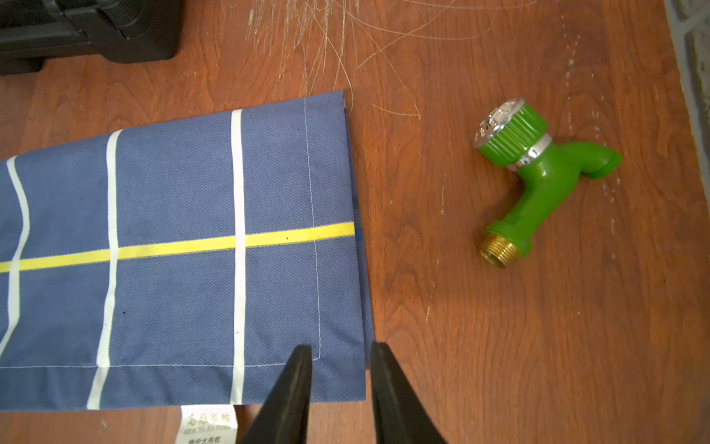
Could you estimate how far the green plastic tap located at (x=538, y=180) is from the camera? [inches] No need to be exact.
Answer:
6 in.
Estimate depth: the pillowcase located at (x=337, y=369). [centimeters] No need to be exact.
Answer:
18 cm.
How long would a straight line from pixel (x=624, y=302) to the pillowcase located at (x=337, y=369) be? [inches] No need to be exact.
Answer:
8 in.
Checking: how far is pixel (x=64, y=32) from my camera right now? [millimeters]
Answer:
213 mm.
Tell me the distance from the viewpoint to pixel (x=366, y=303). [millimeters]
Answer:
182 mm.
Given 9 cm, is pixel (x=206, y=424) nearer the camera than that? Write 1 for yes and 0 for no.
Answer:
0
